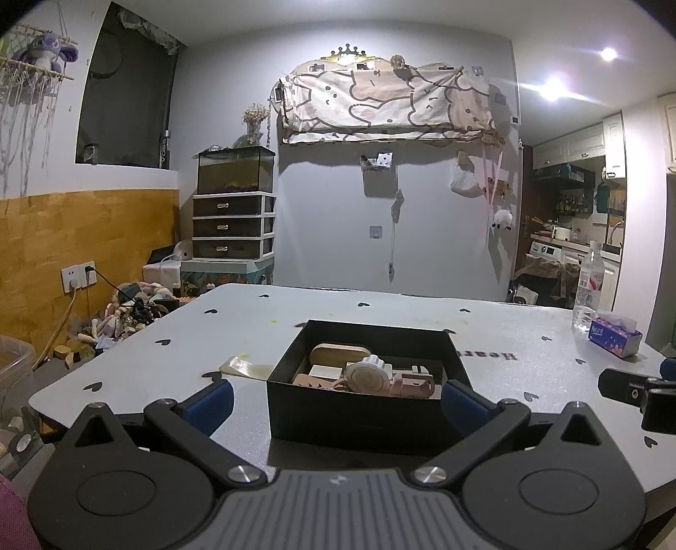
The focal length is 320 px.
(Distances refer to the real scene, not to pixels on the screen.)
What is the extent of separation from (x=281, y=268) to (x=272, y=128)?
2.238 feet

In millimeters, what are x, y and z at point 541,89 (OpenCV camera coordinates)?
(1418, -1526, 1443)

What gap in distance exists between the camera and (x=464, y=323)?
66.2 centimetres

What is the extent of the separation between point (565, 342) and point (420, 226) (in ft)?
3.00

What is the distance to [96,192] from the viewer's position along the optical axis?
0.89 meters

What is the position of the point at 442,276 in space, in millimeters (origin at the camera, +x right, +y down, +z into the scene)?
(479, -148, 1390)

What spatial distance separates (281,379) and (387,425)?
122 millimetres

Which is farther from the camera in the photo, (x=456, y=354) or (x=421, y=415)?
(x=456, y=354)

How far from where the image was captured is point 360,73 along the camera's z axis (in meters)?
1.15

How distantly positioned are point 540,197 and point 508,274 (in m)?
2.50

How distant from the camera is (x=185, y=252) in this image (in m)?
1.37

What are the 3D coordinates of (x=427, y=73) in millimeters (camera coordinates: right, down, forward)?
(409, -1067, 1098)

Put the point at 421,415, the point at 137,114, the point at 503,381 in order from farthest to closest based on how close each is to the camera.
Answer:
the point at 137,114, the point at 503,381, the point at 421,415

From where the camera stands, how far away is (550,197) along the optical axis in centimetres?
292.2

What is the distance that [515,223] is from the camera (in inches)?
49.76

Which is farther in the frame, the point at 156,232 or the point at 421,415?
the point at 156,232

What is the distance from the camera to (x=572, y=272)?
1.18 meters

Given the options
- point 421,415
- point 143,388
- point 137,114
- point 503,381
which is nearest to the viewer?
point 421,415

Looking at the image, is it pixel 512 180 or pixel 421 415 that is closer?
pixel 421 415

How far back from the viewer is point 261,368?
0.43 meters

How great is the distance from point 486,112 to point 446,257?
27.81 inches

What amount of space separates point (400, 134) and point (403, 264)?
589mm

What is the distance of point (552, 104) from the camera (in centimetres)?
159.6
